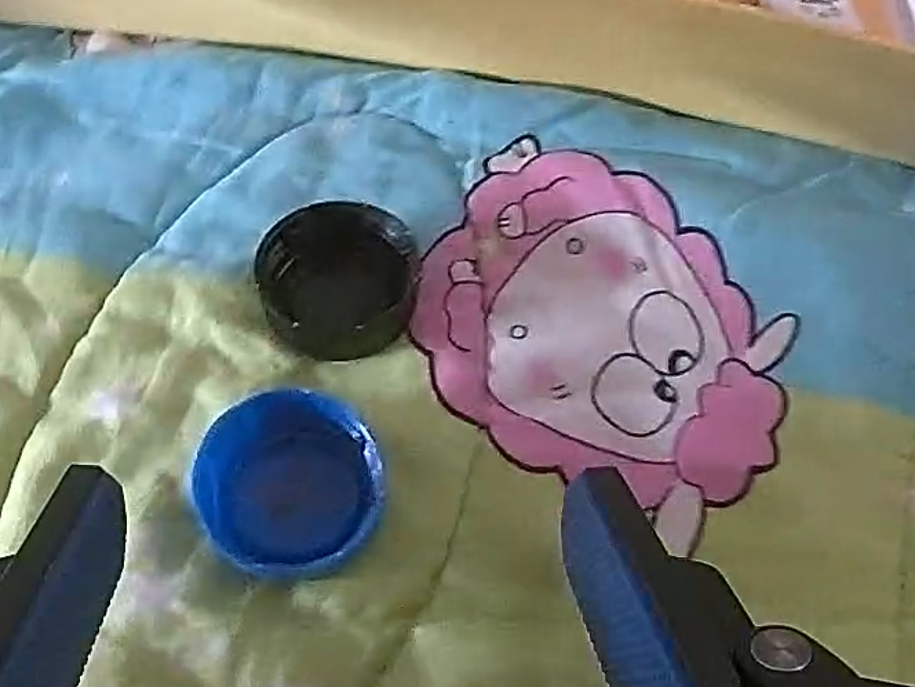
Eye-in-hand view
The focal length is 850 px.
**Work out the camera-relative left/right, up/down and forward/back move that takes the black cap at pixel (338, 269) to the spot where the blue plastic cap at pixel (284, 475) is. No need to be exact.**
Left by 9mm, then down by 34mm, then back by 21mm.

**Please say whether the black cap at pixel (338, 269) is too wide for gripper fingers that open to 50mm. (Y/N)**
N.

